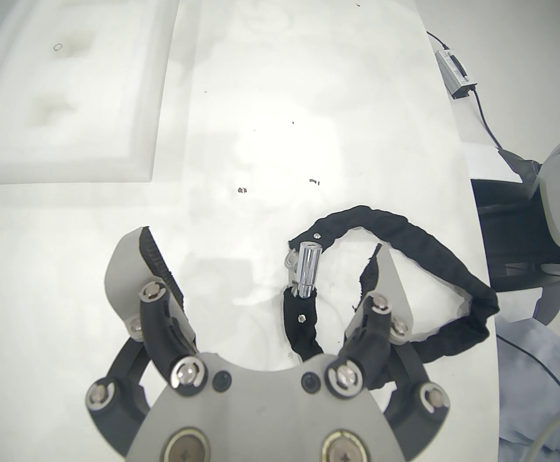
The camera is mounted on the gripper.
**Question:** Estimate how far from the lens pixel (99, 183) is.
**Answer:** Approximately 8.4 inches

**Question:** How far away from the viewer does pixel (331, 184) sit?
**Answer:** Approximately 9.2 inches

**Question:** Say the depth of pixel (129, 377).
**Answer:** Approximately 2.8 inches

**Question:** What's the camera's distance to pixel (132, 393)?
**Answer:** Approximately 2.7 inches

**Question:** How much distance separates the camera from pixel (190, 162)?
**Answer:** Approximately 8.9 inches

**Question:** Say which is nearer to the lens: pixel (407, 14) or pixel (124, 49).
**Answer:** Pixel (124, 49)

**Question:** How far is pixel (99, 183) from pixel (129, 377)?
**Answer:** Approximately 8.6 inches

